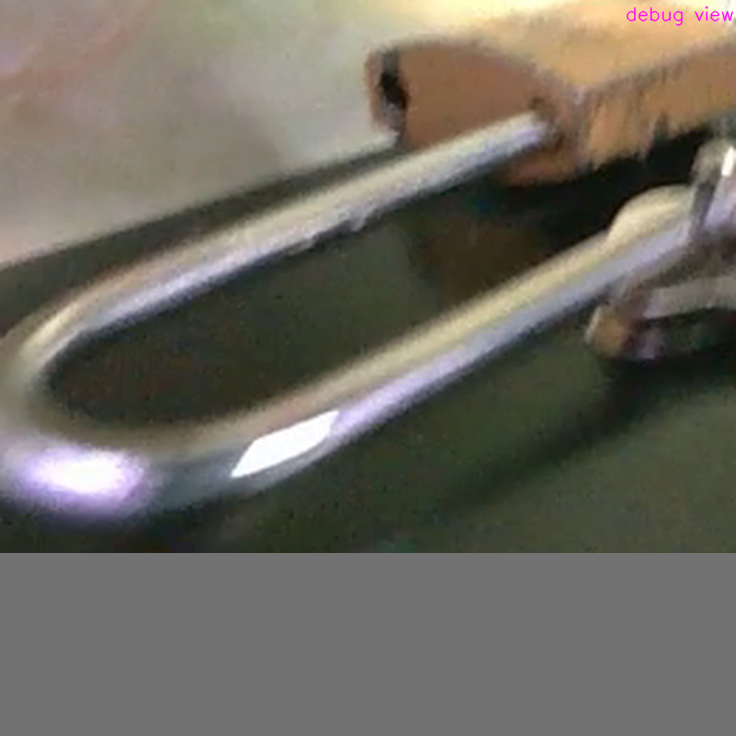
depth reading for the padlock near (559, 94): 93 millimetres.
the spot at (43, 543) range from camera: 65 millimetres.
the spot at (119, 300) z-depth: 73 millimetres.
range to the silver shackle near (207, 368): 80 millimetres.
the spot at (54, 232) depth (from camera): 117 millimetres.
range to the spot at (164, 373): 80 millimetres.
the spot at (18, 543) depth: 66 millimetres.
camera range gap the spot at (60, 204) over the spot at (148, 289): 42 millimetres.
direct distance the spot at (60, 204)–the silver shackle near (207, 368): 44 millimetres.
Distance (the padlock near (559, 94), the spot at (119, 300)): 42 millimetres.
